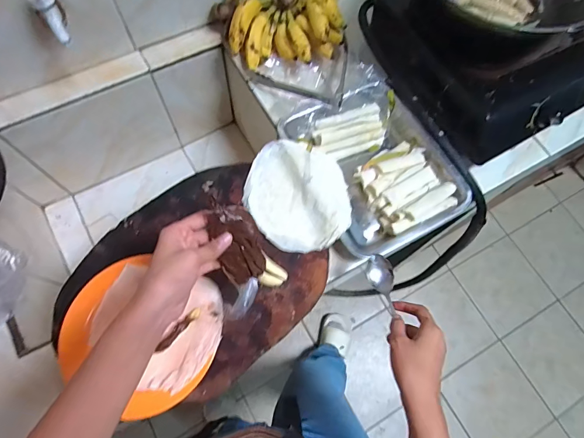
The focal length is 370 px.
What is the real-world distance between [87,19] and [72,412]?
62.9 centimetres

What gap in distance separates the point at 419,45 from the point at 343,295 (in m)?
0.89

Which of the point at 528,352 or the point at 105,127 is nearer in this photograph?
the point at 105,127

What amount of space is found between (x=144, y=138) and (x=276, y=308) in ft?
1.83

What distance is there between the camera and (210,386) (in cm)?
51.8

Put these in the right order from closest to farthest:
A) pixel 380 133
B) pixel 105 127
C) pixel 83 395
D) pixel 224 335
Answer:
pixel 83 395 < pixel 224 335 < pixel 380 133 < pixel 105 127

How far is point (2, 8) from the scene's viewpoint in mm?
558

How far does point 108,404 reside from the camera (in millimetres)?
333

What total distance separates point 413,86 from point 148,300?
613 mm

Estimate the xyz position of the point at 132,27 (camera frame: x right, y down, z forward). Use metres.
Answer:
(-0.301, -0.360, 0.697)

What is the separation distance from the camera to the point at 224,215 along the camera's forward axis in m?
0.39

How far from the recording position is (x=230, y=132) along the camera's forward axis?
1019 mm

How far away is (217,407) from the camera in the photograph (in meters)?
1.18

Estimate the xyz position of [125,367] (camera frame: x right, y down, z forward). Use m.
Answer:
(-0.152, 0.135, 0.339)

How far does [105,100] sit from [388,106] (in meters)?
0.56

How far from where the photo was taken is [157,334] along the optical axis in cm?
35.9

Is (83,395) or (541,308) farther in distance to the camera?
(541,308)

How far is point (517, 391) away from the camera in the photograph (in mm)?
1263

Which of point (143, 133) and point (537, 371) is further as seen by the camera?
point (537, 371)

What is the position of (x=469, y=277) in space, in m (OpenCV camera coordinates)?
(0.670, 0.220, 1.398)

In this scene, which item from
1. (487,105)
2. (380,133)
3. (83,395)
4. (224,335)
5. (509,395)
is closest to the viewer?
(83,395)

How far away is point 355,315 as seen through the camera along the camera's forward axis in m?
1.33

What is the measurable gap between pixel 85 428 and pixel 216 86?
741 millimetres
